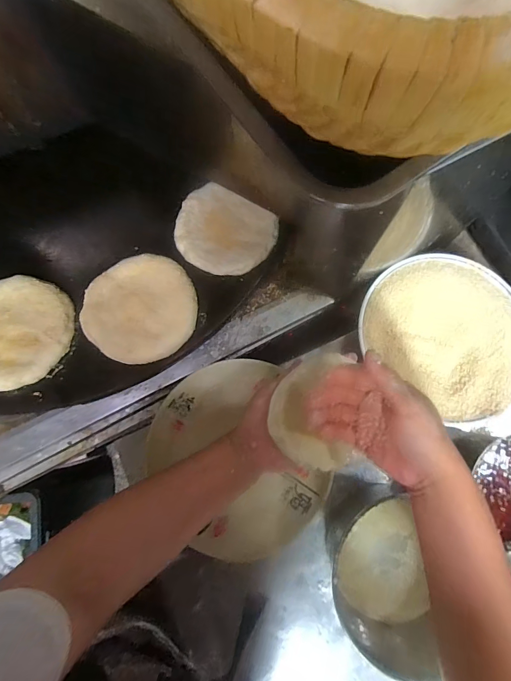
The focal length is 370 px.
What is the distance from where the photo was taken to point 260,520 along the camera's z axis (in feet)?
1.68

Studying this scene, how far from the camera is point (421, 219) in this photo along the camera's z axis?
55.9 centimetres

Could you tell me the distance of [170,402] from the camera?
53.4 centimetres

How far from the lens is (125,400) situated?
53.4 centimetres

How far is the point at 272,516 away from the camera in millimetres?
513

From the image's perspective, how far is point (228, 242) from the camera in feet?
1.66

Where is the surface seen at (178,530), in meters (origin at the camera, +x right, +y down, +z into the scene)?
(-0.071, 0.175, 0.358)

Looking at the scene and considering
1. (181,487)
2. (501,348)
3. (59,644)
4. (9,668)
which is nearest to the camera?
(9,668)

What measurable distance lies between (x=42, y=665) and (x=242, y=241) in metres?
0.44

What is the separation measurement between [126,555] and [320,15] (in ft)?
1.24

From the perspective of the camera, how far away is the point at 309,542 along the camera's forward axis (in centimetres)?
51.0

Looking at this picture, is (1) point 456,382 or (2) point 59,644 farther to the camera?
(1) point 456,382

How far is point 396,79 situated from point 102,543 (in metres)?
0.38

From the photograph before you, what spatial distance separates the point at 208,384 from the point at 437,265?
36.9 cm

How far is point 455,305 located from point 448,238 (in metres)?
0.14

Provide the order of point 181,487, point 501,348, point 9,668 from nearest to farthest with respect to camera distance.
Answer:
point 9,668 < point 181,487 < point 501,348

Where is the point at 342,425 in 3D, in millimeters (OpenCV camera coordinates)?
(84, 81, 357)

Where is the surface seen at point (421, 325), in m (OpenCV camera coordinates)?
(0.231, -0.022, 0.504)

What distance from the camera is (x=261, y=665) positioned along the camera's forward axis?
0.49 m

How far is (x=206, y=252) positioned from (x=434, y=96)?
42.5 centimetres

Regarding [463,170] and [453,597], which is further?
[463,170]

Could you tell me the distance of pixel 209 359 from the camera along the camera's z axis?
54.8cm

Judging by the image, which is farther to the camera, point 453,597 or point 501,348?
point 501,348
